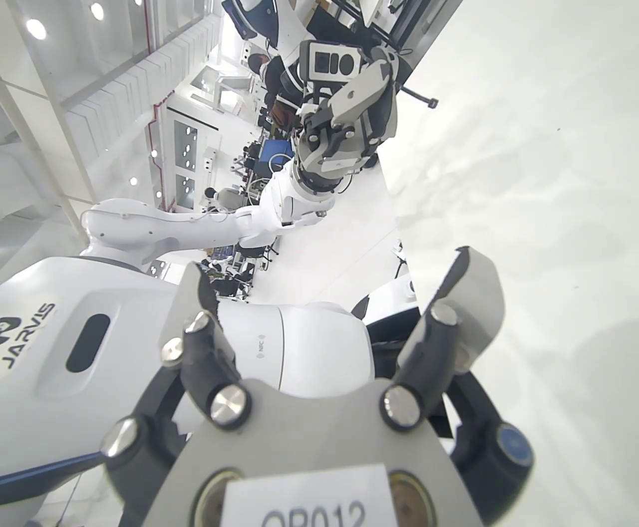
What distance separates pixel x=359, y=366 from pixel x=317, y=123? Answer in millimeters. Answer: Around 420 mm.
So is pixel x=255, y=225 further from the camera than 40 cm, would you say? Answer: Yep.
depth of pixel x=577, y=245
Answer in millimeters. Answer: Around 171 mm.
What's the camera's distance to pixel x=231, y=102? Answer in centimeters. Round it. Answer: Around 529 cm.
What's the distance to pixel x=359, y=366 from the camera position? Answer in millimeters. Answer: Around 438 mm.
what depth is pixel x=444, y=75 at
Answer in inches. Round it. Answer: Around 14 in.
